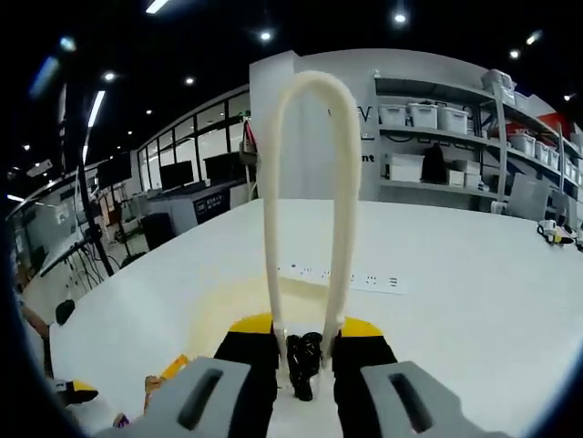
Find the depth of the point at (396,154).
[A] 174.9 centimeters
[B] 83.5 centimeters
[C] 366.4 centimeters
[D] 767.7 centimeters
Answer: [A] 174.9 centimeters
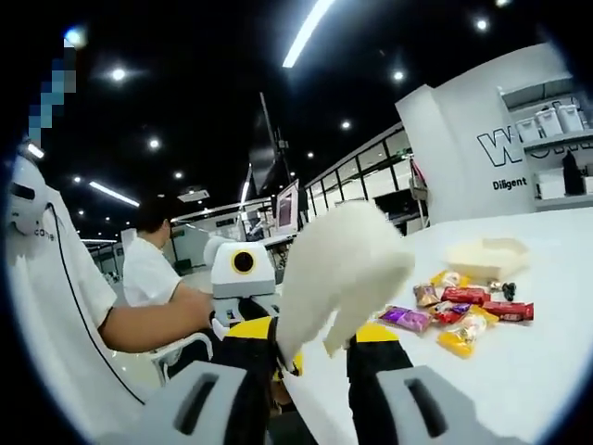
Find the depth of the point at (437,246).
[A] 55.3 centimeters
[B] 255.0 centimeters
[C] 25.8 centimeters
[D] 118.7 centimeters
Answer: [A] 55.3 centimeters
